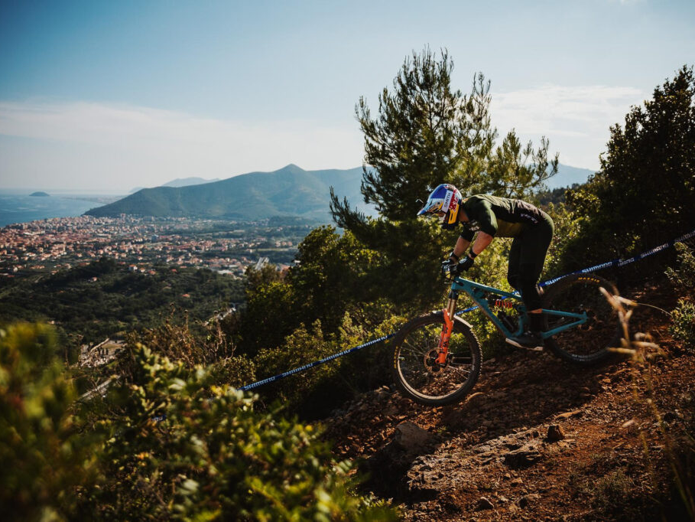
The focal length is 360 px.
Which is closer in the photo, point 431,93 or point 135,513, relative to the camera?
point 135,513

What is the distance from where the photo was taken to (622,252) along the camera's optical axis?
751 centimetres

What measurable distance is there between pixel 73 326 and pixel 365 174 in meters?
68.7

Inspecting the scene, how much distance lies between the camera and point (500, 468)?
335 cm

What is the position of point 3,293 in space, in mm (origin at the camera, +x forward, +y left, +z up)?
(70831, 69792, -6578)

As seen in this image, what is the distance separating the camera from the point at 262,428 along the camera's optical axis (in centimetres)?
188

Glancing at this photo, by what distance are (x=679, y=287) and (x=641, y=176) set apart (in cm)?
319

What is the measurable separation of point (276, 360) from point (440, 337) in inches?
240

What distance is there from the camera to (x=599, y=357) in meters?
4.55

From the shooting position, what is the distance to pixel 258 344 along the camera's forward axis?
2403 cm

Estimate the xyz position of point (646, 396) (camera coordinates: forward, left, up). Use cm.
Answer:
(348, -287, -131)

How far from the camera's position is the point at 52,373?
1.18 metres

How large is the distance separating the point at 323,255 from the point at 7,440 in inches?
1042

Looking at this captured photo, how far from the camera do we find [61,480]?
1.09 metres

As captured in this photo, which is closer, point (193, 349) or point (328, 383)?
point (328, 383)

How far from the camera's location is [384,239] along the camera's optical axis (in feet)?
58.5

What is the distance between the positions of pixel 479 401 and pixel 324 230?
2533cm

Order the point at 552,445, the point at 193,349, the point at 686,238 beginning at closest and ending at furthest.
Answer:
the point at 552,445, the point at 686,238, the point at 193,349

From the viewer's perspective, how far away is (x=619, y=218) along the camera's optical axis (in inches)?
297

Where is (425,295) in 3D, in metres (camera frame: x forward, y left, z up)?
(17.21, -3.75, -1.64)

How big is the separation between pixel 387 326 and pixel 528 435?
6.41 meters

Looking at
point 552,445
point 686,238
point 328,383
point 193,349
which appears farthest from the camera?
point 193,349

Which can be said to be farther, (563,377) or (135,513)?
(563,377)
